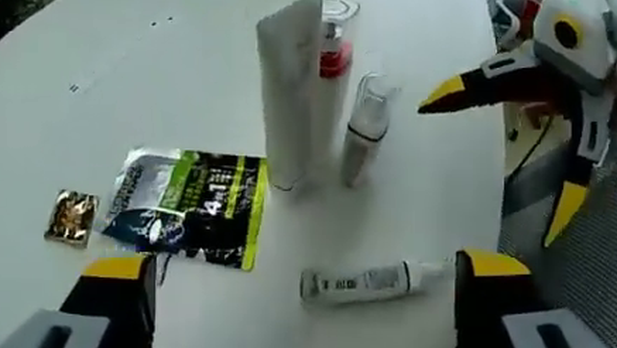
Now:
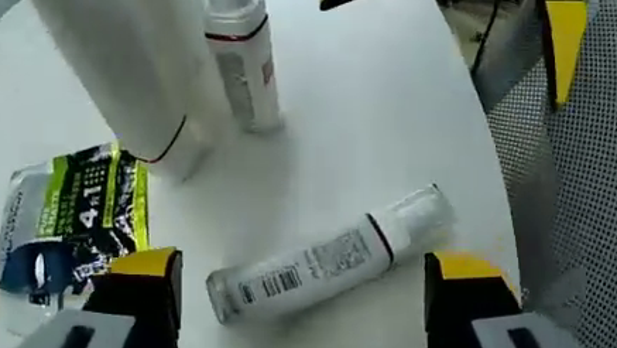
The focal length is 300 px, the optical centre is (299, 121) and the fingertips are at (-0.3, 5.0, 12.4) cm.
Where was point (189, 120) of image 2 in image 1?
[313, 167]
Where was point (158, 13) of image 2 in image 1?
[324, 102]
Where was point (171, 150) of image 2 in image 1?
[296, 183]
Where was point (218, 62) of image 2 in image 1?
[348, 141]
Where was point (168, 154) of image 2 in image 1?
[294, 186]
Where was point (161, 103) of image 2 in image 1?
[307, 155]
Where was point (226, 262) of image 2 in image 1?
[309, 263]
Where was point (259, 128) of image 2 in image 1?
[354, 184]
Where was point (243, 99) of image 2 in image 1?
[354, 168]
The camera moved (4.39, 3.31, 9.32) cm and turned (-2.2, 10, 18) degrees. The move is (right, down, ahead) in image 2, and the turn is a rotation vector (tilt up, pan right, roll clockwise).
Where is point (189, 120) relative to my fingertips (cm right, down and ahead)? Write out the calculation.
Same point in image 1: (313, 167)
Lens distortion: small
With the camera's turn undone = (313, 167) rotated by (2.2, -10, -18) degrees = (273, 157)
Parallax in x = 273 - 189 = 84 px
Pixels from centre = 273 - 299 = -26 px
Depth = (focal length · move right - pixels from centre · move ahead) / parallax = (300 · 4.39 - (-26) · 9.32) / 84 = (1317 - (-242.32)) / 84 = 1559.32 / 84 = 18.6 cm
Right of the camera ≈ -7.1 cm
Down from the camera ≈ 0.0 cm
From the fingertips = (right, down, depth) - fingertips = (-7.1, 0.0, 18.6) - (-0.3, 5.0, 12.4) = (-6.8, -5.0, 6.2) cm
Would the fingertips close on that exact spot? no
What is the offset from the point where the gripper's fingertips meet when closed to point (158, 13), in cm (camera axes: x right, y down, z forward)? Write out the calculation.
Same point in image 1: (324, 102)
Lens distortion: too large to triangulate
Depth by eye ≈ 13.4 cm
Right of the camera ≈ -7.2 cm
Down from the camera ≈ -5.5 cm
From the fingertips = (right, down, depth) - fingertips = (-7.2, -5.5, 13.4) - (-0.3, 5.0, 12.4) = (-6.9, -10.5, 1.0) cm
Would the fingertips close on that exact spot? no
